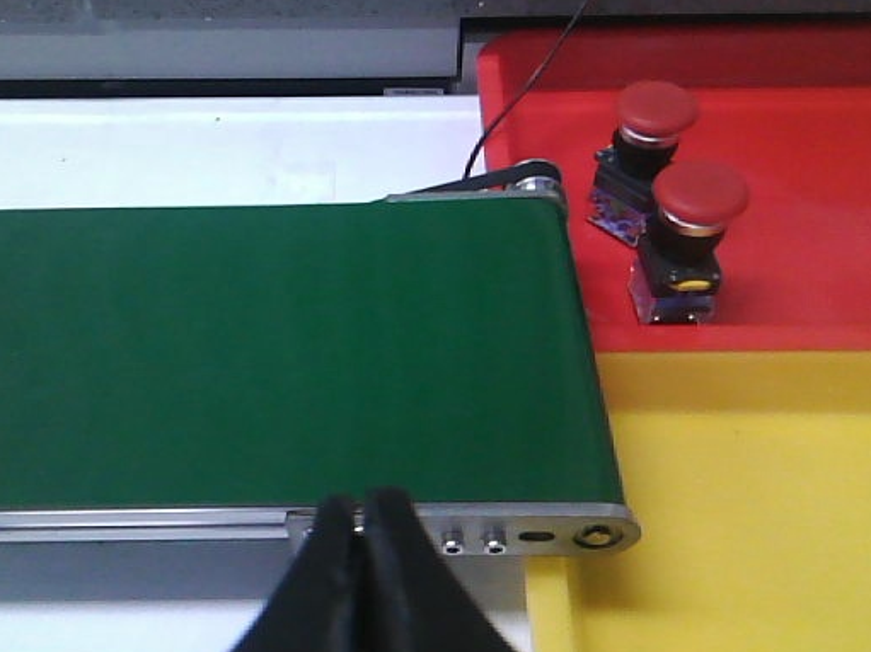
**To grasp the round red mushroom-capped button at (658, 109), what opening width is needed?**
Around 3.6cm.

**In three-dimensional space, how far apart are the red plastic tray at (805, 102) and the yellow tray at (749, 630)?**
Around 34.7cm.

